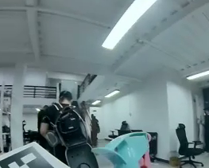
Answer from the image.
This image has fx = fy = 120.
Query: Camera-wise, the spot at [183, 35] or the spot at [198, 107], which is closer? Reply in plain English.
Result: Of the two, the spot at [183, 35] and the spot at [198, 107], the one nearest the camera is the spot at [183, 35].
Query: Give me the range from the camera to the spot at [84, 64]. No need to be exact. Reply in plain English.
Result: The scene depth at the spot at [84, 64] is 3.7 m.
Query: What's the depth of the spot at [22, 90] in this frame? No need to be exact. Reply in plain English.
Result: Looking through the camera, the spot at [22, 90] is about 3.0 m away.
Query: How far apart are the spot at [84, 64] and the spot at [22, 90] in real space, point to point? No need to be exact. Reply in plain English.
Result: The spot at [84, 64] and the spot at [22, 90] sit about 1.8 m from each other.
Query: If I'm looking through this camera, how far away is the spot at [132, 67]? No need to be exact. Reply in plain English.
Result: Seen from the camera, the spot at [132, 67] lies at a depth of 3.8 m.
